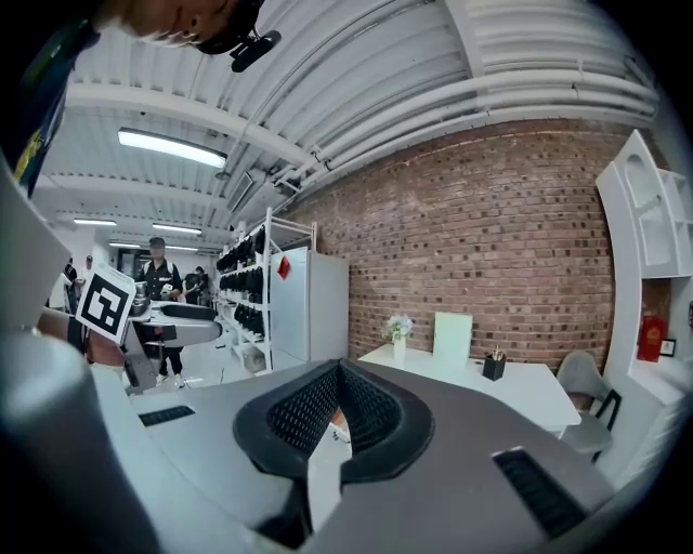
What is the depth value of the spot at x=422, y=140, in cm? roughly 112.6 centimetres
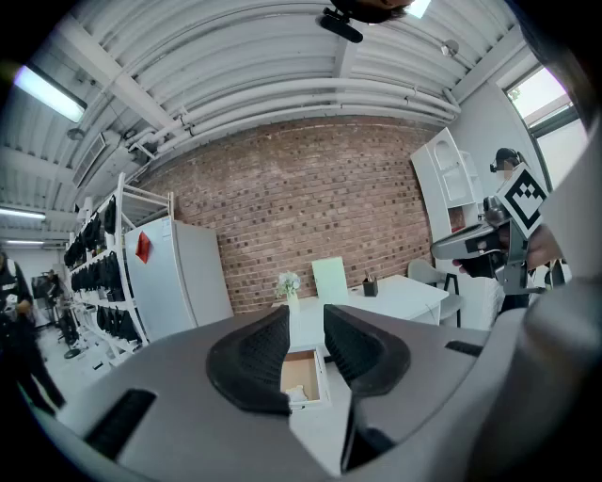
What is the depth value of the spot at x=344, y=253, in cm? roughly 124.5 centimetres
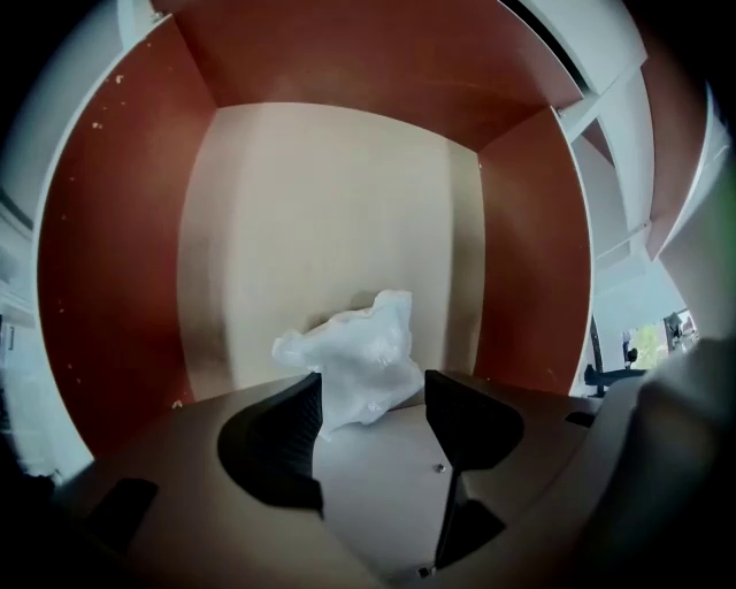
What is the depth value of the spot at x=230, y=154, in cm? roughly 9.6 centimetres
